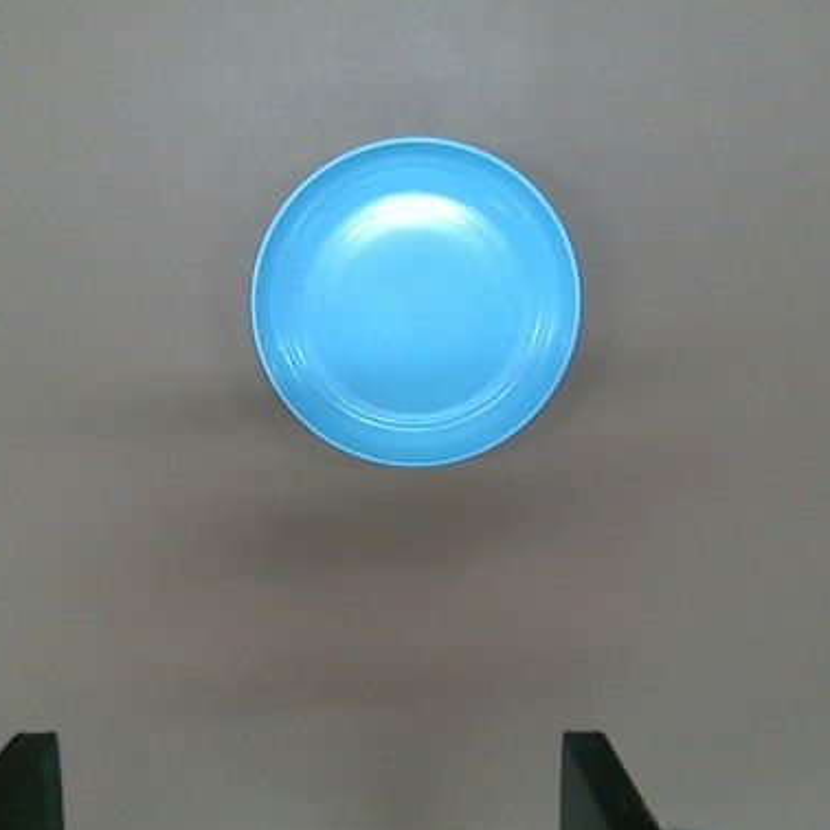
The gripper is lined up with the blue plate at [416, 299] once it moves 2 in right and 4 in up.
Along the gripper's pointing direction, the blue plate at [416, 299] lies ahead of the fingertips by 15 in.
